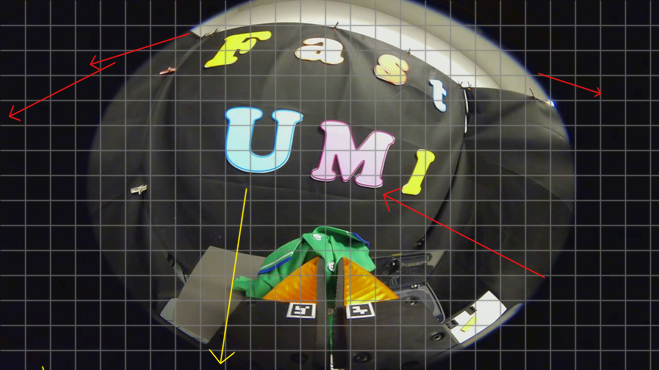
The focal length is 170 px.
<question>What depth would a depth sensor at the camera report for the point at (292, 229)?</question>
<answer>32.1 in.</answer>
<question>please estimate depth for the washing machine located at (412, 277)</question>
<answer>20.0 in.</answer>
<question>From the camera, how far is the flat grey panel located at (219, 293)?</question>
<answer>7.7 in.</answer>
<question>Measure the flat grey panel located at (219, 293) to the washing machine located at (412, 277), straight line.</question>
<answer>24.3 in.</answer>
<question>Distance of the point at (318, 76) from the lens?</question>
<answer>23.1 in.</answer>
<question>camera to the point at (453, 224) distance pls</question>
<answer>36.0 in.</answer>
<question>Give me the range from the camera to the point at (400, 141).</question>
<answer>30.9 in.</answer>
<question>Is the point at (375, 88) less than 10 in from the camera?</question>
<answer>No.</answer>
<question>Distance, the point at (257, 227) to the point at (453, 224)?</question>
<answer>47.4 in.</answer>
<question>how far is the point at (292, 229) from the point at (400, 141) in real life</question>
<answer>30.0 in.</answer>
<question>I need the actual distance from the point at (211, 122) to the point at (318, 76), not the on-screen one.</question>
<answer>21.0 in.</answer>
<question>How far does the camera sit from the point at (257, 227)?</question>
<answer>30.3 in.</answer>
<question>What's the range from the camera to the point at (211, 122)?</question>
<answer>21.2 in.</answer>
